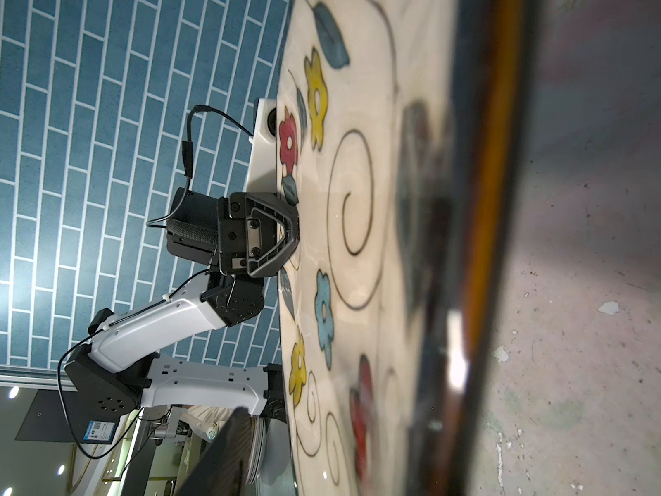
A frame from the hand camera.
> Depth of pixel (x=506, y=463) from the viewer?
around 26.5 centimetres
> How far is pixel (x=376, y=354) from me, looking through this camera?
around 8.1 centimetres
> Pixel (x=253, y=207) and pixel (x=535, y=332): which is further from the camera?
pixel (x=535, y=332)
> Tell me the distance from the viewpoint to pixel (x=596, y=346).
around 23.2 centimetres
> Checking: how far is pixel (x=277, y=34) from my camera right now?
around 65.3 centimetres
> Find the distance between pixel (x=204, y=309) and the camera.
around 32.0 centimetres
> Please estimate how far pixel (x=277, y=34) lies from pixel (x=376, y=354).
around 76.4 centimetres
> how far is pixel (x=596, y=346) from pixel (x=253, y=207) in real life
around 28.4 centimetres
